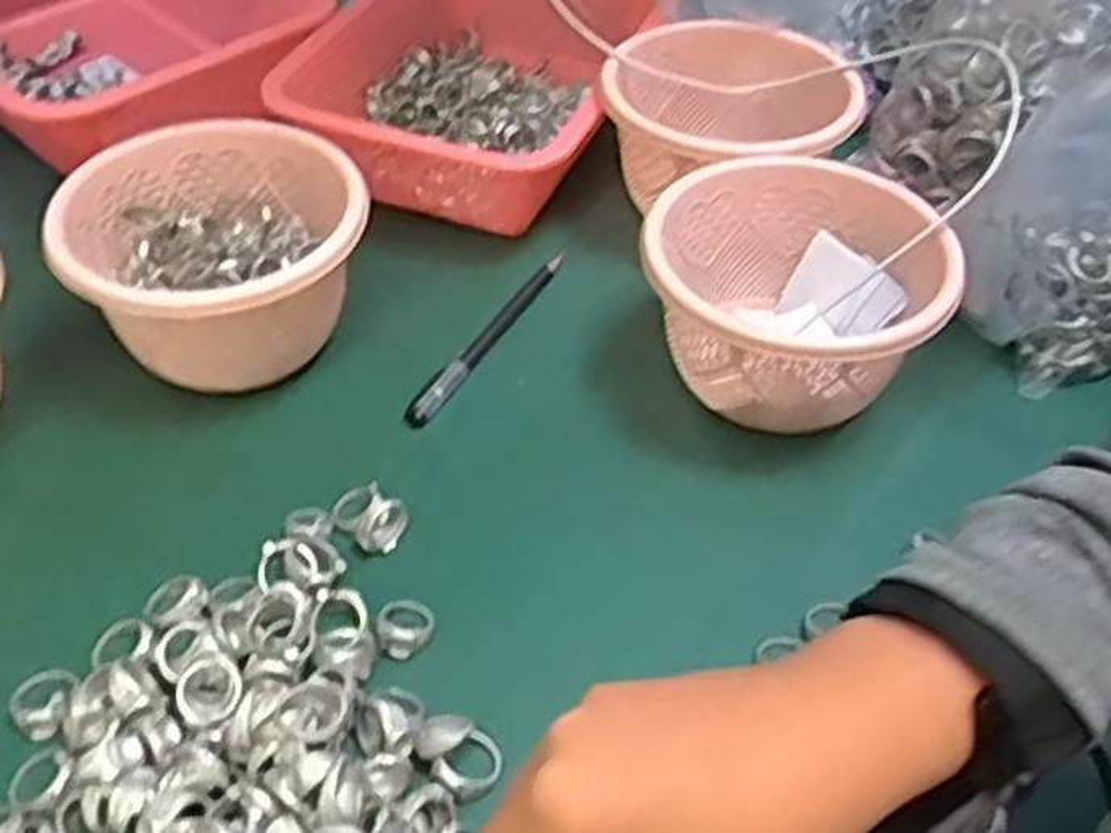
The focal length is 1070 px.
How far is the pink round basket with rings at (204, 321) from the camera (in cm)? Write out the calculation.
Edges: (41, 226), (367, 226)
Physical size ≈ 16.8 cm
Size in the image = 367 − 41 = 326 px
Depth = focal length × physical size ÷ size in the image = 1070 × 16.8 ÷ 326 = 55.1 cm
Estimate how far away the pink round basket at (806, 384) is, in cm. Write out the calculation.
Edges: (641, 265), (966, 265)
Physical size ≈ 16.3 cm
Size in the image = 966 − 641 = 325 px
Depth = focal length × physical size ÷ size in the image = 1070 × 16.3 ÷ 325 = 53.7 cm
